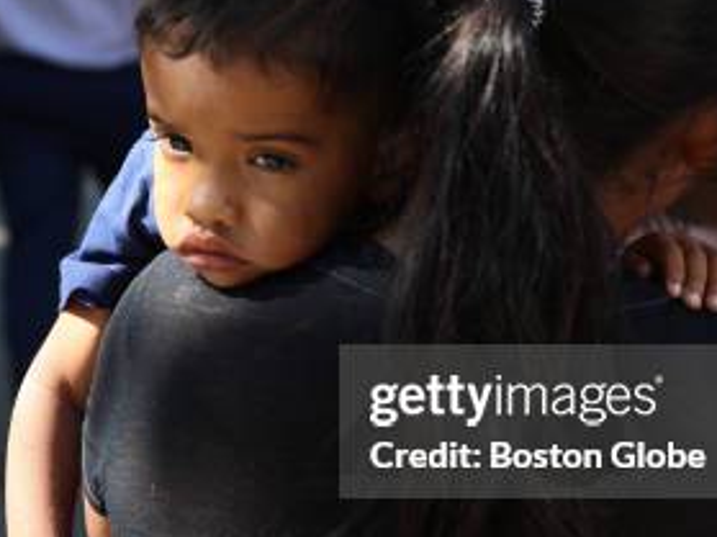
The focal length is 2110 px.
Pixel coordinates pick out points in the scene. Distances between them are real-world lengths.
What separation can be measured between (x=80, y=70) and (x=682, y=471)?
362 centimetres

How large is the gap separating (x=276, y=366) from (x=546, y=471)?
199mm

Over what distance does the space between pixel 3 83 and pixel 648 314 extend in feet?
12.0

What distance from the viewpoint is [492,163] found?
1.42 metres

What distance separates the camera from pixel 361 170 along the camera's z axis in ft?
5.10

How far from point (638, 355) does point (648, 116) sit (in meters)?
0.19

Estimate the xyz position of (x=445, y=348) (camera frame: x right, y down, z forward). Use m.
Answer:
(0.06, 0.05, 1.43)

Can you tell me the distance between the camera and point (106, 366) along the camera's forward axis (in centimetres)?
157

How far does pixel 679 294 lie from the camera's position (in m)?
1.53

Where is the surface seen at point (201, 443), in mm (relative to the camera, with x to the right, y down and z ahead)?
(-111, 124, 1496)

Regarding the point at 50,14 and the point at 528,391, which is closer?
the point at 528,391

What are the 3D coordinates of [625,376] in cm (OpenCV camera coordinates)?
(18, 7, 147)

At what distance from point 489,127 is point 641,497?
0.91 feet

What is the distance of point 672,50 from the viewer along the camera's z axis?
4.99ft

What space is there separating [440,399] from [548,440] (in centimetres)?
8

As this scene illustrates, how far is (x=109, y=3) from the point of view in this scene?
4987 millimetres

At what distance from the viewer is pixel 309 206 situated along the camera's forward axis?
1.54m

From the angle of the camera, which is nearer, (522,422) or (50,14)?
(522,422)

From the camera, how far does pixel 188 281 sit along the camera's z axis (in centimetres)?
154

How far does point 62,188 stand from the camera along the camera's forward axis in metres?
5.03
